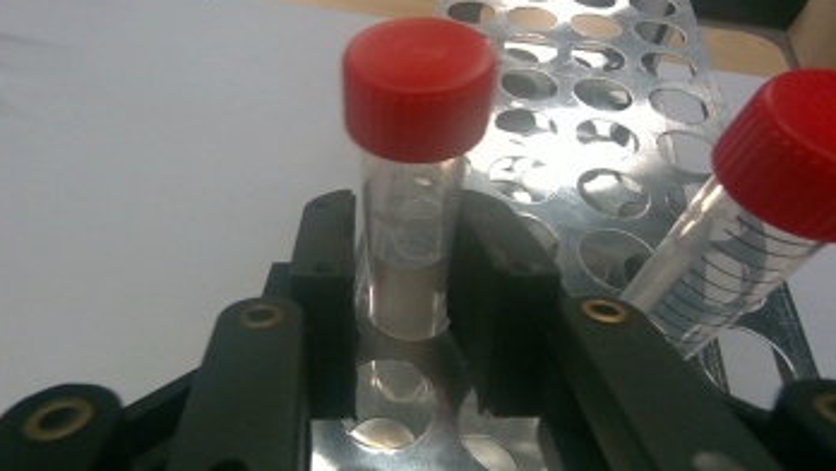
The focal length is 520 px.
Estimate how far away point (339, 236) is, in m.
0.085
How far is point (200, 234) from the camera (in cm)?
22.5
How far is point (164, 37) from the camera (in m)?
0.328
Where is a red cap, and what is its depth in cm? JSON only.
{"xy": [419, 61], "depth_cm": 6.0}
